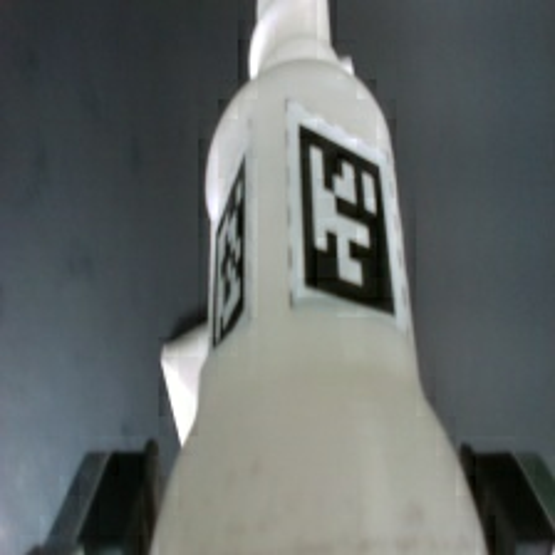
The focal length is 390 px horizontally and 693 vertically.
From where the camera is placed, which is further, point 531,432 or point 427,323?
point 531,432

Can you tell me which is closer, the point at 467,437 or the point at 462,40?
the point at 462,40

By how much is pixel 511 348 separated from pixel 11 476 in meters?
0.300

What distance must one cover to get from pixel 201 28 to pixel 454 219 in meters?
0.151

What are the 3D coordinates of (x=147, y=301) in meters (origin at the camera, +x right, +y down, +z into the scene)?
(-0.072, 0.008, 0.211)

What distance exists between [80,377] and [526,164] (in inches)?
10.23

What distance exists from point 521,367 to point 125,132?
249 millimetres

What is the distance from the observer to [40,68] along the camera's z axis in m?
0.185

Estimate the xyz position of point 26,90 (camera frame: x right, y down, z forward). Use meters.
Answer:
(-0.121, -0.049, 0.186)

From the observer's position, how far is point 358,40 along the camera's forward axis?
202 millimetres

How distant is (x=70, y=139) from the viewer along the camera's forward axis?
19.2cm

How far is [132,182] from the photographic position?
0.199 metres

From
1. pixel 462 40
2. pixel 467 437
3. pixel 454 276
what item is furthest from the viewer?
pixel 467 437

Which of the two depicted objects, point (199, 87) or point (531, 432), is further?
point (531, 432)

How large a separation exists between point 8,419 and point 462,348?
10.33 inches

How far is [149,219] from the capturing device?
20.4cm

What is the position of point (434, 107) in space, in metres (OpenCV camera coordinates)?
(0.083, -0.050, 0.213)

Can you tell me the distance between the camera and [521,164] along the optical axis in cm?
22.6

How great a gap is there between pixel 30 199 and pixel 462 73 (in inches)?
8.89

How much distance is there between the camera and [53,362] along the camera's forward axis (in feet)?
0.691

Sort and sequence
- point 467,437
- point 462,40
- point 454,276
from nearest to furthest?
point 462,40
point 454,276
point 467,437

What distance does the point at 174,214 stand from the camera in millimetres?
205

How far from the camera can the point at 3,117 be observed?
18.7 cm
